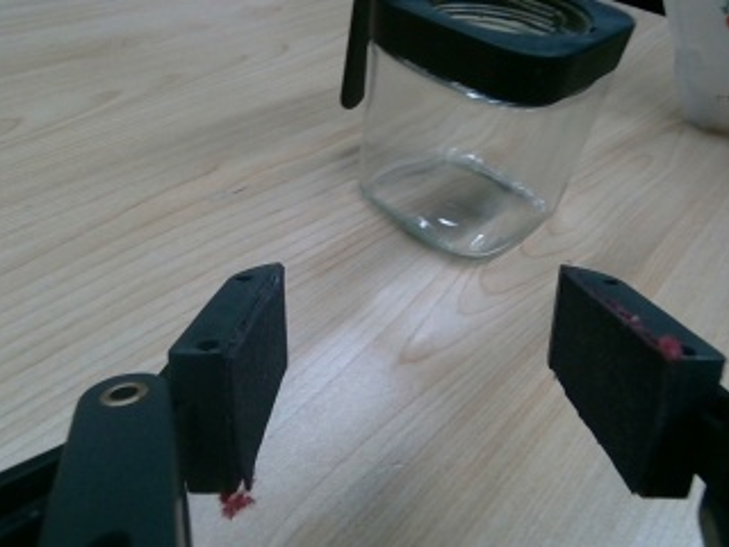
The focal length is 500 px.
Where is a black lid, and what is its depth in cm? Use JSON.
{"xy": [527, 51], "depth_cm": 13.5}
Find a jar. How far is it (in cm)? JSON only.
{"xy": [490, 69], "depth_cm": 14.0}
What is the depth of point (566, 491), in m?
0.133
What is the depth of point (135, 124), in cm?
24.4
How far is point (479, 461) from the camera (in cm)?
13.6
